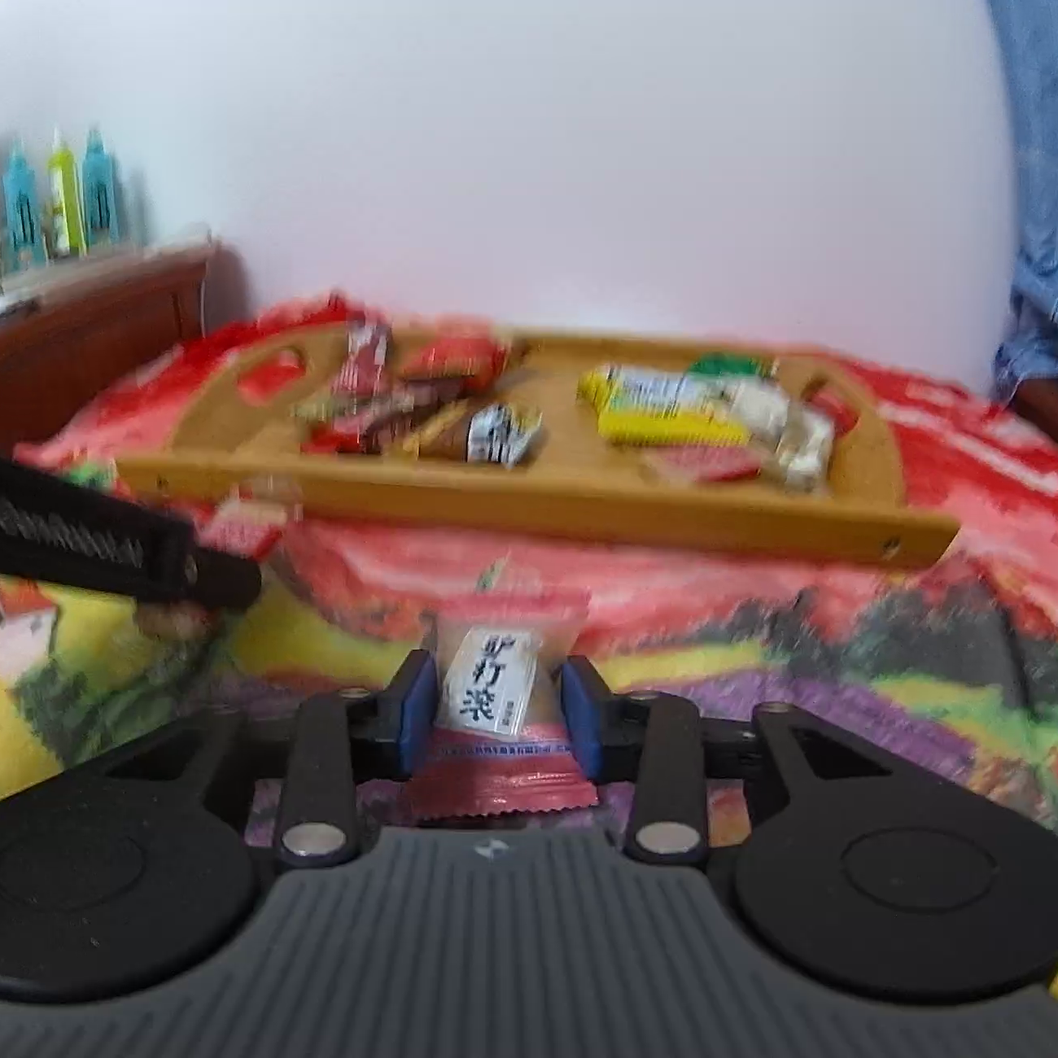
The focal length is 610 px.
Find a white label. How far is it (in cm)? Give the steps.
Pixel: (493, 670)
Endpoints: (448, 672), (532, 688)
Size in the image = √((532 - 448)² + (688 - 672)²) = 86 px
Actual size ≈ 2.0 cm
Distance from the camera = focal length · actual size / size in the image = 610 · 2.0 / 86 = 14.2 cm
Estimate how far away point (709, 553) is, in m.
0.222
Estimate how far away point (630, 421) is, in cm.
28.4
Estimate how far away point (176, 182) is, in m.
0.651
